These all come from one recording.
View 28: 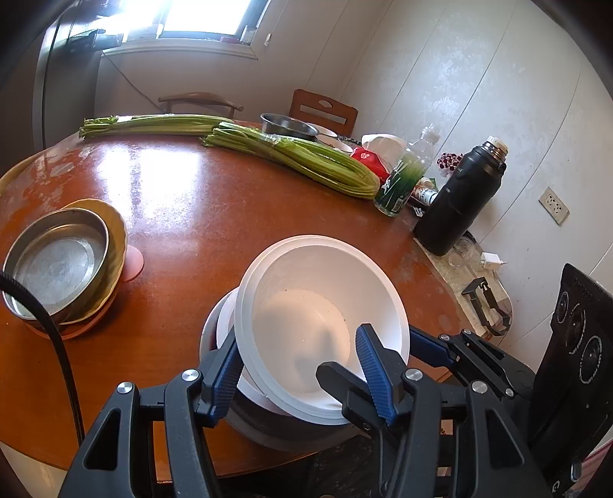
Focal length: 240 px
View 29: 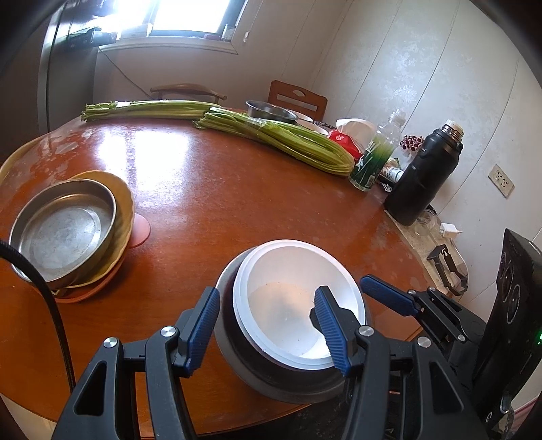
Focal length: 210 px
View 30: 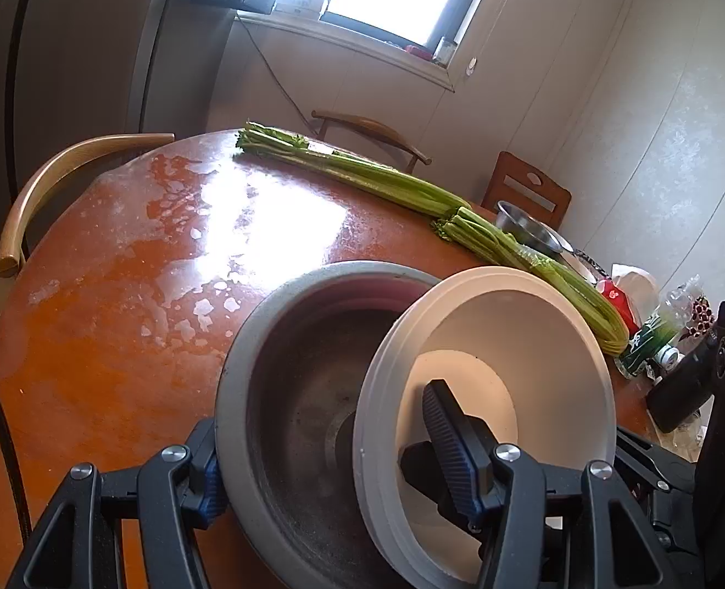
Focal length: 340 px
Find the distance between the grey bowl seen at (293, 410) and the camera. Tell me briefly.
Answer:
The camera is 10.9 cm from the grey bowl seen at (293, 410).
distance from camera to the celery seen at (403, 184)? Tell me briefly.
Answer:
Roughly 54.0 cm.
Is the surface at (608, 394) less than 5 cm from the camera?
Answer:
no
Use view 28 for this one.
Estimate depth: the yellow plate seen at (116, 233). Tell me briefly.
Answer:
Approximately 16.8 cm.
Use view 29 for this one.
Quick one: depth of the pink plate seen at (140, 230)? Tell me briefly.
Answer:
Close to 17.4 cm.
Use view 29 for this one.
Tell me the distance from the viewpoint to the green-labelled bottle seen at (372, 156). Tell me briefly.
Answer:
Around 42.2 cm.
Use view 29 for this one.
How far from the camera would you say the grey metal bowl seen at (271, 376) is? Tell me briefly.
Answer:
It's 11.5 cm away.
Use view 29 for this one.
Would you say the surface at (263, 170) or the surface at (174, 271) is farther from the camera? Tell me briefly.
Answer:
the surface at (263, 170)
